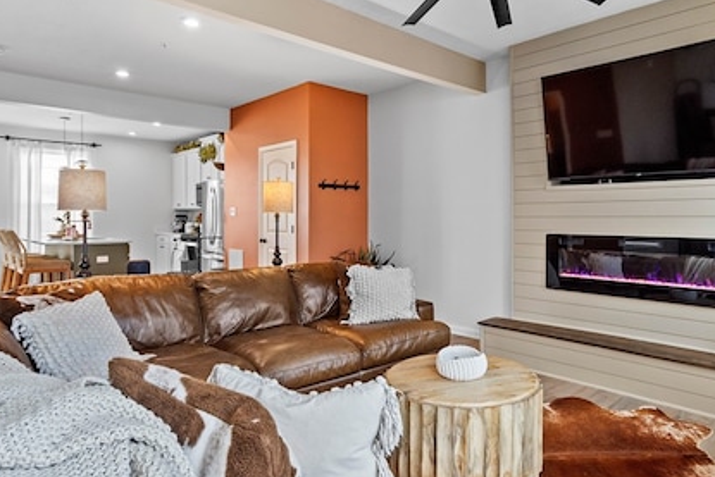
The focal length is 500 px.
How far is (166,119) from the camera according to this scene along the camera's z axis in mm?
6273

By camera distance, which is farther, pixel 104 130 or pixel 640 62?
pixel 104 130

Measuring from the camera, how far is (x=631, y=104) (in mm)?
3352

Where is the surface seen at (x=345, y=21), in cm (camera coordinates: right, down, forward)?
(-7, -154, 349)

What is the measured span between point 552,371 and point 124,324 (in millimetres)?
2933

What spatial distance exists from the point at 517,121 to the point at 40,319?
3605 mm

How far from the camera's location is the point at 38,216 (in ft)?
27.4

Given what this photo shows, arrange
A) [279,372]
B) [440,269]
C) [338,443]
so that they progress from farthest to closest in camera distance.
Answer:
[440,269] > [279,372] > [338,443]

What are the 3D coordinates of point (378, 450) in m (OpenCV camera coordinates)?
(0.06, 0.51, 1.28)

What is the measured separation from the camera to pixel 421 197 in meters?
5.36

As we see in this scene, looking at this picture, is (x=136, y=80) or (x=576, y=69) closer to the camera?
(x=576, y=69)

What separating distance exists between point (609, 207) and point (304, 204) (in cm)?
304

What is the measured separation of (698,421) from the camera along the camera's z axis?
2.92 metres

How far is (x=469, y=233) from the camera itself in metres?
4.90

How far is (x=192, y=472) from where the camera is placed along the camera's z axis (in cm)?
94

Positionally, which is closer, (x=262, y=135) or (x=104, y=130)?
(x=262, y=135)

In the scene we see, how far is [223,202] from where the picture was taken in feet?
23.6

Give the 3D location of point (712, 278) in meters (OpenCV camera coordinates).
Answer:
(2.38, 0.27, 3.14)

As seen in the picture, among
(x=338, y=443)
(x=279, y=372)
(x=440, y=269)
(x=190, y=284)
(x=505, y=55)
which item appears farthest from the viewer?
(x=440, y=269)

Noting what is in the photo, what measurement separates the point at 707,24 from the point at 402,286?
2.78m

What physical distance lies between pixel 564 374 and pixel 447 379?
1.84m

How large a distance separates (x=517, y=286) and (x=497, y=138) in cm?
138

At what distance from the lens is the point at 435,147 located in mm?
5177
